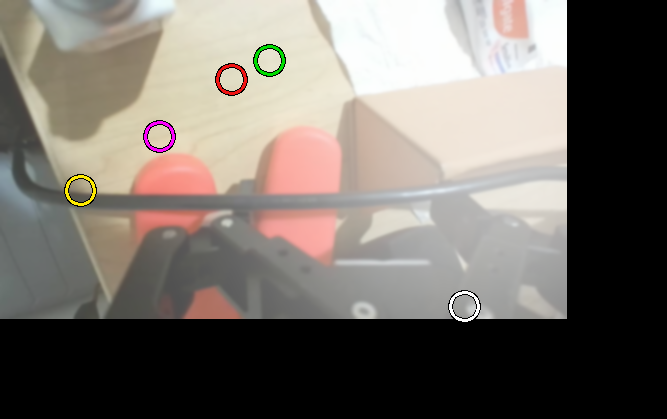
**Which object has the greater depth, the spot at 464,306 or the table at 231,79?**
the table at 231,79

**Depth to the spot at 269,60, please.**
155 millimeters

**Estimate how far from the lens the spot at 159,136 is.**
145 millimeters

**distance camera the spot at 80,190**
138 millimeters

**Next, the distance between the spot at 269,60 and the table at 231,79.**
21 millimeters

